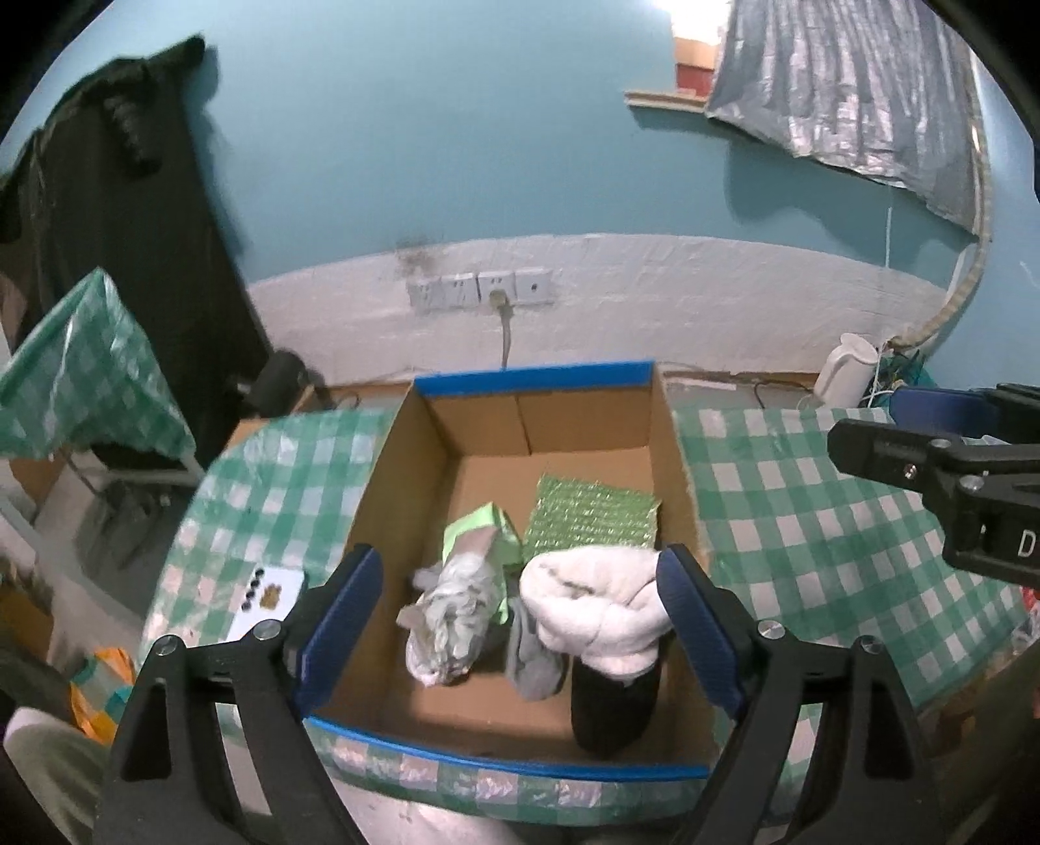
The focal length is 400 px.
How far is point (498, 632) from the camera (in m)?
0.250
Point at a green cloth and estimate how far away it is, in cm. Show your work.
Pixel: (572, 515)
Edge pixels: (531, 517), (656, 536)
Size in the image = √((656 - 531)² + (536 - 517)²) = 126 px
Real size ≈ 10.4 cm
Distance from the camera = focal length × real size / size in the image = 400 × 10.4 / 126 = 33.0 cm
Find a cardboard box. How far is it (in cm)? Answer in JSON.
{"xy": [471, 438], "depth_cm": 42.0}
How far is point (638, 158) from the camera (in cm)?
63.0
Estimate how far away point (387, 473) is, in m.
0.315
